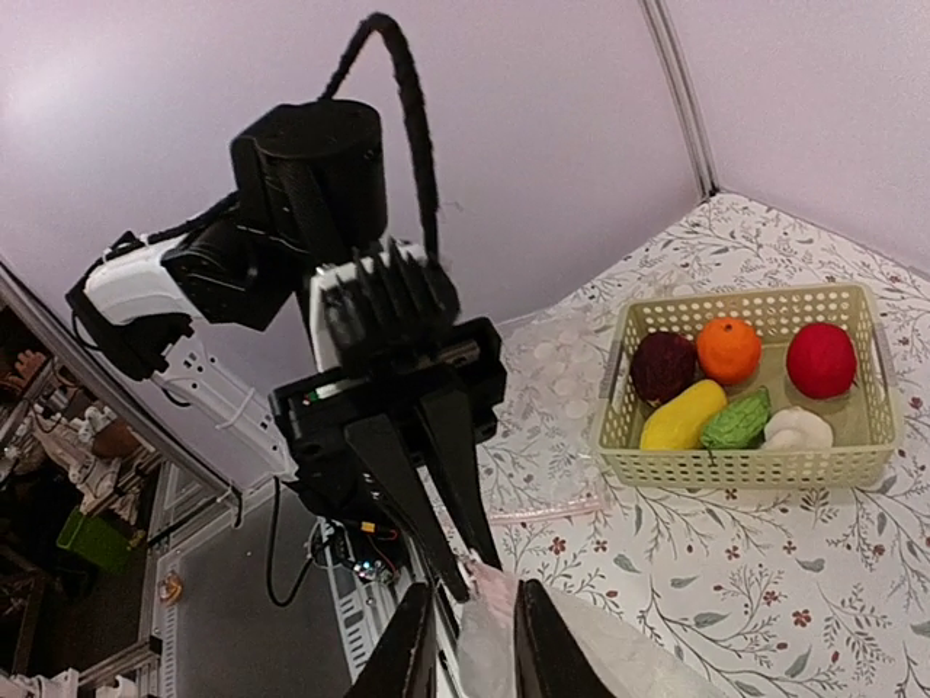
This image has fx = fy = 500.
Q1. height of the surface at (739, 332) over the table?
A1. 6.8 centimetres

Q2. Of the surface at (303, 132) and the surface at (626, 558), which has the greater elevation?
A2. the surface at (303, 132)

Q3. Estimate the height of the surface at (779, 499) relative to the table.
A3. 0.0 centimetres

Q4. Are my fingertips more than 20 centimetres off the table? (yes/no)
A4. yes

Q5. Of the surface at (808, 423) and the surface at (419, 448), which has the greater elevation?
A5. the surface at (419, 448)

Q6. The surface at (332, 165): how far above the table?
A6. 42.6 centimetres

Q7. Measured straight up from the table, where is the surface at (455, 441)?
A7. 33.0 centimetres

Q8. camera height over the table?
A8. 45.8 centimetres

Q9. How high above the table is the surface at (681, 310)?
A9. 6.6 centimetres

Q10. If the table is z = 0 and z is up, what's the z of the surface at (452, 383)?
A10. 34.2 centimetres

